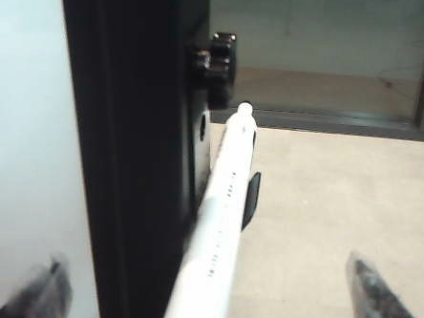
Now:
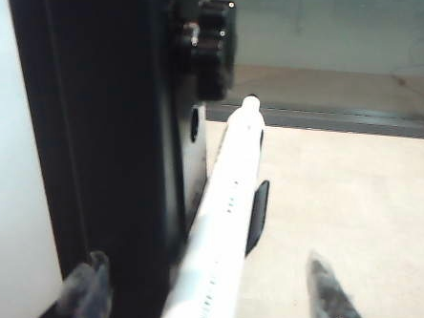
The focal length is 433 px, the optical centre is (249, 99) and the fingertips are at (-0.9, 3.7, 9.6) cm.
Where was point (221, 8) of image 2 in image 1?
[226, 41]
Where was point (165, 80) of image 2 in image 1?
[185, 94]
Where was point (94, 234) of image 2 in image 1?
[125, 211]
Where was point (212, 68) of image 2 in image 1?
[219, 86]
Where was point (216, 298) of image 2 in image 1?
[220, 257]
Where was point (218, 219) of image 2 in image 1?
[220, 200]
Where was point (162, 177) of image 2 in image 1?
[181, 167]
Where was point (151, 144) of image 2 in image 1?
[175, 141]
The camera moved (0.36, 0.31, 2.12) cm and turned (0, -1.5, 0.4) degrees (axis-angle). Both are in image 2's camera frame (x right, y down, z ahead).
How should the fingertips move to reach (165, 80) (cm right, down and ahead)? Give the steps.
In image 1: (185, 94)
Lens distortion: small
Corrected for the turn = (185, 94) rotated by (0, 1.5, -0.4) degrees = (197, 94)
Shift in x = 197 - 165 = 32 px
Pixels from centre = 197 - 249 = -52 px
Depth = (focal length * move right - pixels from centre * move ahead) / shift = (433 * 0.36 - (-52) * 2.12) / 32 = (155.88 - (-110.24)) / 32 = 266.12 / 32 = 8.3 cm
Right of the camera = (x - centre x) * depth / focal length = (165 - 249) * 8.3 / 433 = -1.6 cm
Down from the camera = (y - centre y) * depth / focal length = (80 - 99) * 8.3 / 433 = -0.4 cm
From the fingertips = (right, down, depth) - fingertips = (-1.6, -0.4, 8.3) - (-0.9, 3.7, 9.6) = (-0.7, -4.1, -1.3) cm
Between the fingers? no
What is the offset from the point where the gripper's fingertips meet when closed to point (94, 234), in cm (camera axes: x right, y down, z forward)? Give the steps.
In image 1: (125, 211)
Lens distortion: small
Corrected for the turn = (125, 211) rotated by (0, 1.5, -0.4) degrees = (138, 211)
Shift in x = 138 - 94 = 44 px
Pixels from centre = 138 - 249 = -111 px
Depth = (focal length * move right - pixels from centre * move ahead) / shift = (433 * 0.36 - (-111) * 2.12) / 44 = (155.88 - (-235.32)) / 44 = 391.2 / 44 = 8.9 cm
Right of the camera = (x - centre x) * depth / focal length = (94 - 249) * 8.9 / 433 = -3.2 cm
Down from the camera = (y - centre y) * depth / focal length = (234 - 99) * 8.9 / 433 = 2.8 cm
From the fingertips = (right, down, depth) - fingertips = (-3.2, 2.8, 8.9) - (-0.9, 3.7, 9.6) = (-2.3, -0.9, -0.7) cm
Between the fingers? maybe
